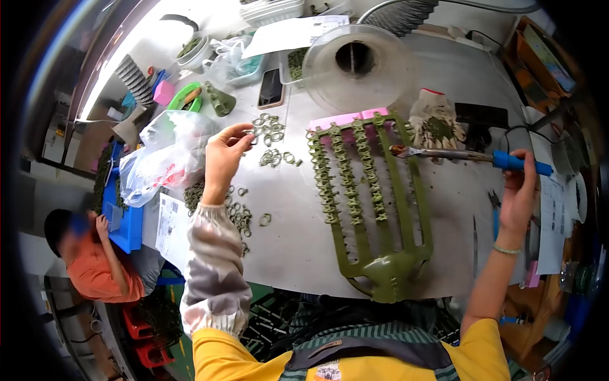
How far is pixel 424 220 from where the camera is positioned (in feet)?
1.013

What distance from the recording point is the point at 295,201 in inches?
16.93

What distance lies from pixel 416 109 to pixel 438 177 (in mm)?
169

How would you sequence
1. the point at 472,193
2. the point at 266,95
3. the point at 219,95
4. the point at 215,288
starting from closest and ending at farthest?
the point at 215,288 < the point at 472,193 < the point at 219,95 < the point at 266,95

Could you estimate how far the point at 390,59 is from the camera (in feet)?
1.004

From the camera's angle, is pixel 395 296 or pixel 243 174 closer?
pixel 395 296

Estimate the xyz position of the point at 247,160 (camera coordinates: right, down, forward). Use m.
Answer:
(-0.171, -0.101, 0.480)

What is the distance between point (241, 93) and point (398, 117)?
48.4 cm

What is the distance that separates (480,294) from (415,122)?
1.282ft

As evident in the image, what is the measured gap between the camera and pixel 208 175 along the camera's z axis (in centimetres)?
29.0

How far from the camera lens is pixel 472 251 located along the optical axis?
0.317m

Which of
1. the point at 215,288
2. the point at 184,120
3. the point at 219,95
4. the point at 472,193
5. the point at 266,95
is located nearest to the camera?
the point at 215,288

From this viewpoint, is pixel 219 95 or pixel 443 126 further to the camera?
pixel 219 95

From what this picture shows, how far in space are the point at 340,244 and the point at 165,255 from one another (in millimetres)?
584

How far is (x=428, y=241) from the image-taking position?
0.991 feet

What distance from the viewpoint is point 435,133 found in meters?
0.364

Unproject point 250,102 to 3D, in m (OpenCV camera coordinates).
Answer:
(-0.191, -0.292, 0.512)

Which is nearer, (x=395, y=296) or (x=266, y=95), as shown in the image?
(x=395, y=296)

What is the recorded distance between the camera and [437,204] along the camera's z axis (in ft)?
1.148

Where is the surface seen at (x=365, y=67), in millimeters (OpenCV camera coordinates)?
(136, -350, 418)

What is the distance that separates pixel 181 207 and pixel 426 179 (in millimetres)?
682

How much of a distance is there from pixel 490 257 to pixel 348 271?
0.901 feet

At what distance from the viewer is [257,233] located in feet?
1.451
